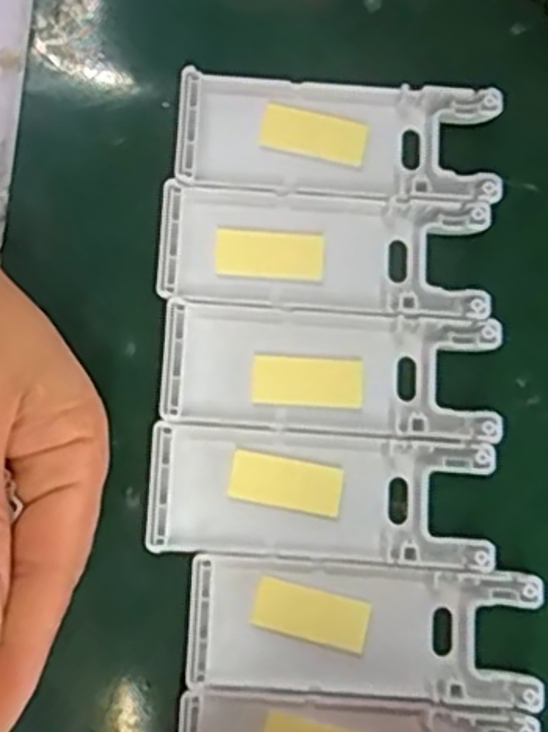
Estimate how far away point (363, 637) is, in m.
0.264
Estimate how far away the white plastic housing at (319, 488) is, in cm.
27.5
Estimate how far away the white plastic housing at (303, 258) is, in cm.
28.9
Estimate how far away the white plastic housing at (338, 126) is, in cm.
29.6
